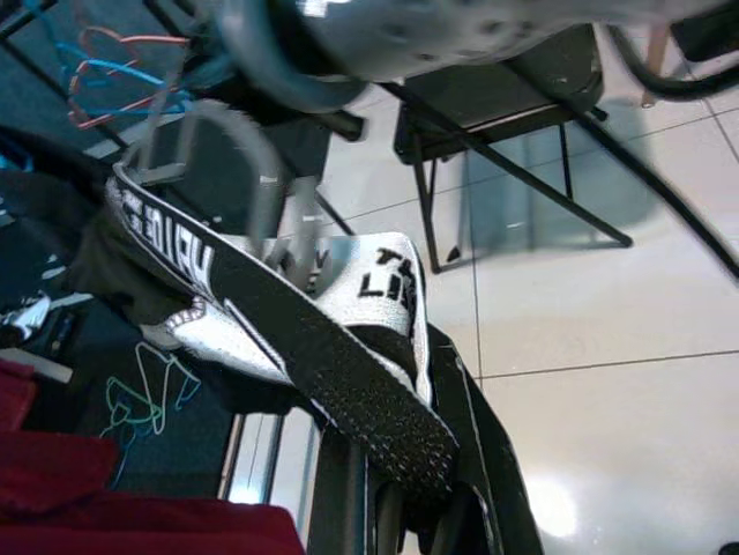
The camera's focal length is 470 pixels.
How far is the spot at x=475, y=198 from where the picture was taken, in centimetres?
128.0 cm
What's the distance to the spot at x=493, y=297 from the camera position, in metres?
1.085 m
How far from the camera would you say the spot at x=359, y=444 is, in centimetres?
6.4 cm
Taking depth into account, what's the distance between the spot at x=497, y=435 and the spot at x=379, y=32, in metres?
0.130 m
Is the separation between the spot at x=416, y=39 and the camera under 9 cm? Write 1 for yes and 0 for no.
0
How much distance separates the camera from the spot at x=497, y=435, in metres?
0.075 m
